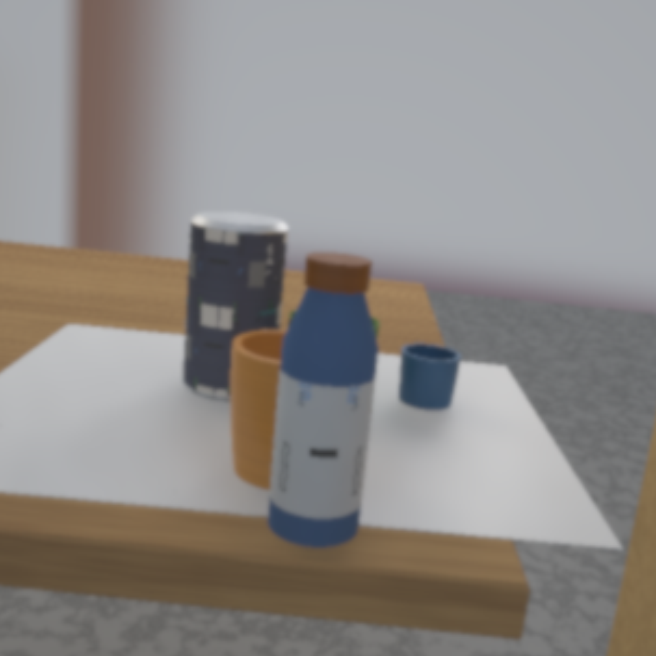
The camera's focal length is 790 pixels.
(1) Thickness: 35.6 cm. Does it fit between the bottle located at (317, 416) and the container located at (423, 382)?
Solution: No.
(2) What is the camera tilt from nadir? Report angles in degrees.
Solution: Roughly 75 degrees.
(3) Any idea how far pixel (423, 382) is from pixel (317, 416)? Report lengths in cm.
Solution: Roughly 21.5 cm.
